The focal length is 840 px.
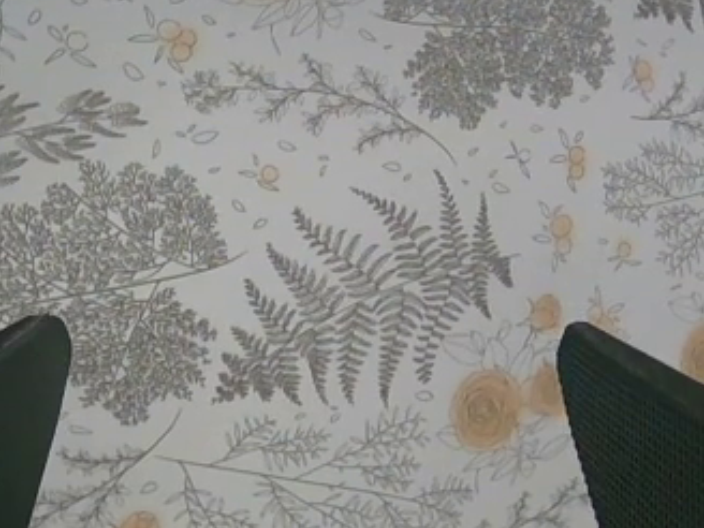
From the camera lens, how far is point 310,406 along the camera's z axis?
1.235 feet

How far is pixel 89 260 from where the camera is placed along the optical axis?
1.081 feet

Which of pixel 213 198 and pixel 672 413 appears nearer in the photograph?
pixel 672 413

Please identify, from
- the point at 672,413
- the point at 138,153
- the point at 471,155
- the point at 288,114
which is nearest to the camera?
the point at 672,413

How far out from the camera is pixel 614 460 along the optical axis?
0.405 ft

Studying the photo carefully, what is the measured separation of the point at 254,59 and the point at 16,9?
0.314 feet

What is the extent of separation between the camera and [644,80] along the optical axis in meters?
0.439

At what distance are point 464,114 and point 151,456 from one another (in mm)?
207

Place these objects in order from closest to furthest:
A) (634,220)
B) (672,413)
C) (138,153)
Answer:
(672,413) < (138,153) < (634,220)

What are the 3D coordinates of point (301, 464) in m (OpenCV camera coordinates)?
(-0.023, 0.089, 0.377)

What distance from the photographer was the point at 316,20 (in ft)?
1.181

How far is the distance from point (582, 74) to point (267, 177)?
0.174 m

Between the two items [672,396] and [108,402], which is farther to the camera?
[108,402]

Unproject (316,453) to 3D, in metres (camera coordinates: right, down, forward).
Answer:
(-0.016, 0.085, 0.380)

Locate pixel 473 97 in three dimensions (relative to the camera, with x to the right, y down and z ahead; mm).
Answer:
(57, -78, 396)

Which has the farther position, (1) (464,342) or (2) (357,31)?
(1) (464,342)

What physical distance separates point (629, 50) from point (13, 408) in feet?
1.268

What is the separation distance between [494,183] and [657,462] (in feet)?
1.004

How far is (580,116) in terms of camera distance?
424 millimetres

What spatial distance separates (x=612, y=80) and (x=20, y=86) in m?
0.286

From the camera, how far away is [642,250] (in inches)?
17.67

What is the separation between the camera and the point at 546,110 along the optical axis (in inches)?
16.32

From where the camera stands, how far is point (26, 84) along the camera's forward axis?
1.027ft
